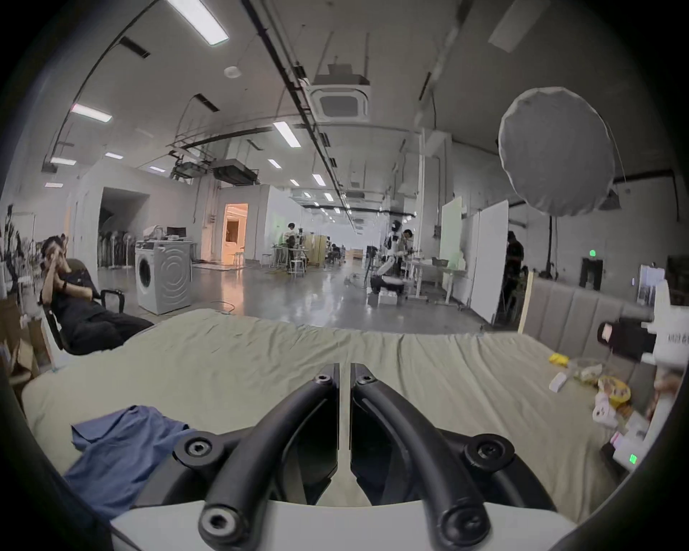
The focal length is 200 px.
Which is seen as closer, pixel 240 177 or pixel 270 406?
pixel 270 406

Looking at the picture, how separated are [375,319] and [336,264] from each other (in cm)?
463.0

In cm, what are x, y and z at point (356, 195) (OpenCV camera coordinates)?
(46.0, -308.9, 738.8)

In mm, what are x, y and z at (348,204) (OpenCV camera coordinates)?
(131, -2696, 7376)

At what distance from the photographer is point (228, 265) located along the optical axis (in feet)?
19.373

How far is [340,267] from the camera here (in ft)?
22.927

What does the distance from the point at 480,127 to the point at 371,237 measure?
16.815 feet

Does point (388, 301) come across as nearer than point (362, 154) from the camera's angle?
Yes

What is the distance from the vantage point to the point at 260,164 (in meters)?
6.427

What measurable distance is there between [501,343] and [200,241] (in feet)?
25.845

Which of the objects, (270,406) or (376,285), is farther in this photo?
(376,285)

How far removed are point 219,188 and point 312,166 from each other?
143.06 inches

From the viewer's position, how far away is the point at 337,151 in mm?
6542

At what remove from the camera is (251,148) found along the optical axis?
19.139ft

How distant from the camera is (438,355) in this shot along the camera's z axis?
0.737m

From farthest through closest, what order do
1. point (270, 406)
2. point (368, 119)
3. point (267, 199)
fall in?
point (267, 199) → point (368, 119) → point (270, 406)

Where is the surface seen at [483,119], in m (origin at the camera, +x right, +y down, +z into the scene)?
(3.457, -3.901, 3.280)

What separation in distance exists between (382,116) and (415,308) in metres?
5.130

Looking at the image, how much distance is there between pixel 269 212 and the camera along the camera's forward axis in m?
6.637

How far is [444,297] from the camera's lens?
4.179 metres

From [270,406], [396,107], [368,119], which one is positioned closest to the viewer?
[270,406]

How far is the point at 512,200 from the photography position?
5.866m

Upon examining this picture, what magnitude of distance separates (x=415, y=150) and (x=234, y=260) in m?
7.098
